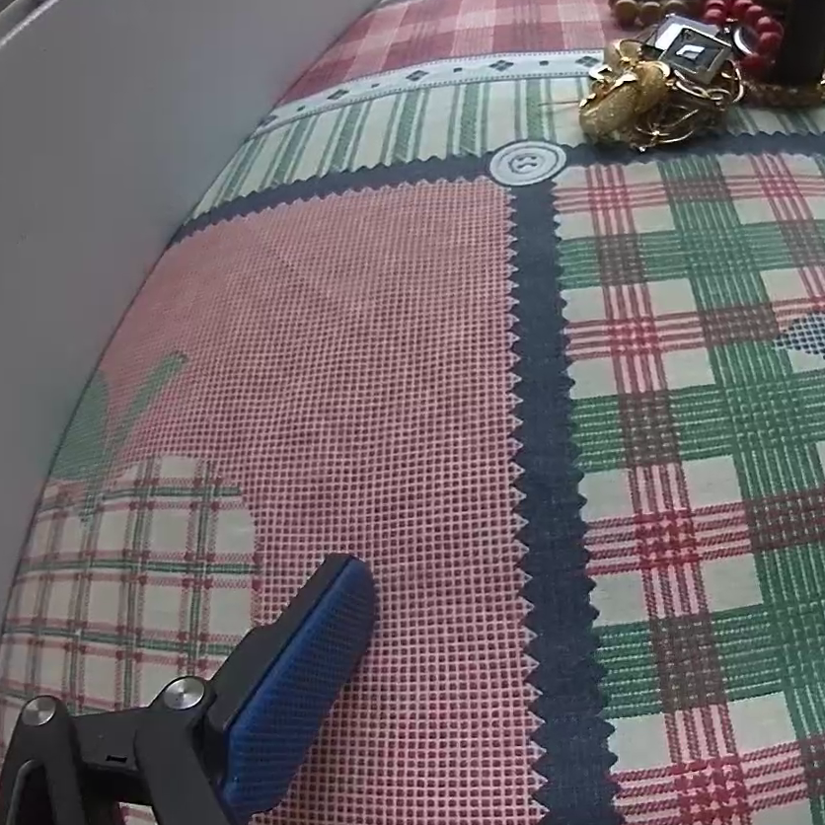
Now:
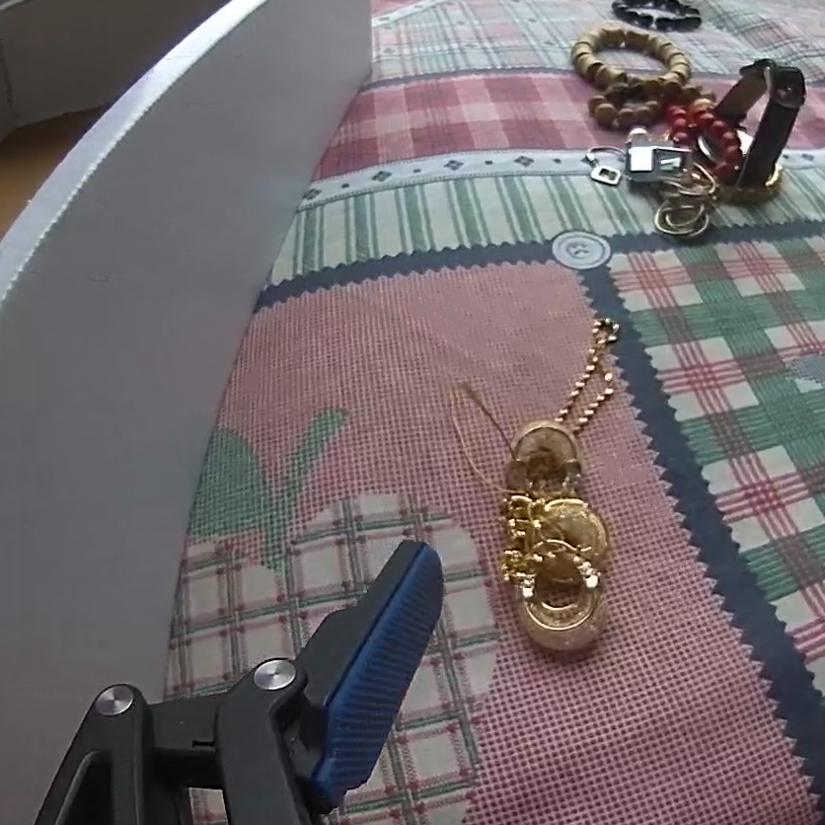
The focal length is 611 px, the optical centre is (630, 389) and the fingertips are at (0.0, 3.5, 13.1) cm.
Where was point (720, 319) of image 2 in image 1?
[694, 253]
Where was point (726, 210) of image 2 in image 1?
[754, 114]
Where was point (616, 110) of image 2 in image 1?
[638, 4]
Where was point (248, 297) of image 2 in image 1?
[152, 233]
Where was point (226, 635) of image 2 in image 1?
[42, 580]
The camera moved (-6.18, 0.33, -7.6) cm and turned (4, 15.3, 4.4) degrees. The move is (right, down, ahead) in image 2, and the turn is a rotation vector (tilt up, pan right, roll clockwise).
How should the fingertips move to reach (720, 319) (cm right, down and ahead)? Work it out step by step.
Match in image 1: (694, 253)
Lens distortion: small
Without the rotation = (694, 253) rotated by (-4, -15.3, -4.4) degrees = (521, 298)
Disparity in x = 521 - 720 = -199 px
Pixels from centre = 521 - 630 = -109 px
Depth = (focal length · move right - pixels from centre · move ahead) / disparity = (611 · (-6.18) - (-109) · (-7.6)) / (-199) = (-3775.98 - 828.4) / (-199) = -4604.38 / (-199) = 23.1 cm
Right of the camera = (x - centre x) · depth / focal length = (720 - 630) · 23.1 / 611 = 3.4 cm
Down from the camera = (y - centre y) · depth / focal length = (319 - 389) · 23.1 / 611 = -2.6 cm
From the fingertips = (right, down, depth) - fingertips = (3.4, -2.6, 23.1) - (0.0, 3.5, 13.1) = (3.4, -6.1, 10.0) cm
Between the fingers? no
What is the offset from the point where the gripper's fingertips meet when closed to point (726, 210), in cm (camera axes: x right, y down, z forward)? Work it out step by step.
Match in image 1: (754, 114)
Lens distortion: large, but it has little effect on this depth
Without the rotation = (754, 114) rotated by (-4, -15.3, -4.4) degrees = (569, 165)
Disparity in x = 569 - 726 = -157 px
Pixels from centre = 569 - 630 = -61 px
Depth = (focal length · move right - pixels from centre · move ahead) / disparity = (611 · (-6.18) - (-61) · (-7.6)) / (-157) = (-3775.98 - 463.6) / (-157) = -4239.58 / (-157) = 27.0 cm
Right of the camera ≈ 4.4 cm
Down from the camera ≈ -8.2 cm
From the fingertips = (right, down, depth) - fingertips = (4.4, -8.2, 27.0) - (0.0, 3.5, 13.1) = (4.4, -11.7, 13.9) cm
Between the fingers? no
